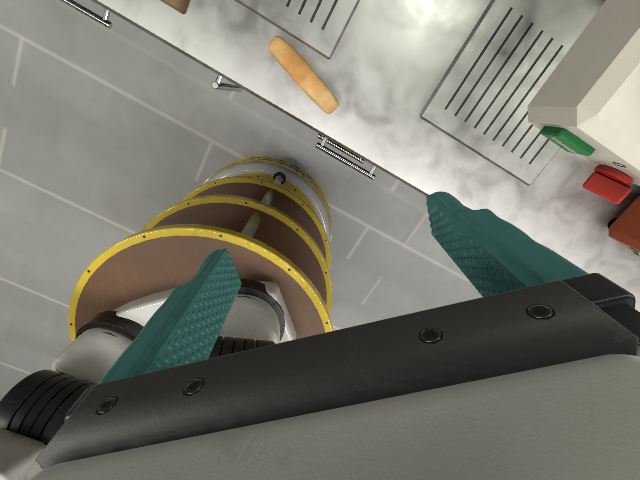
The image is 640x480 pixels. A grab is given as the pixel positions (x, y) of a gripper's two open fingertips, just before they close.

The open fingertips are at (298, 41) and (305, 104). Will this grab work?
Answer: No

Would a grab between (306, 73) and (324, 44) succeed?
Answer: No

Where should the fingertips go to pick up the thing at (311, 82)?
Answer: [[292, 90], [317, 62]]

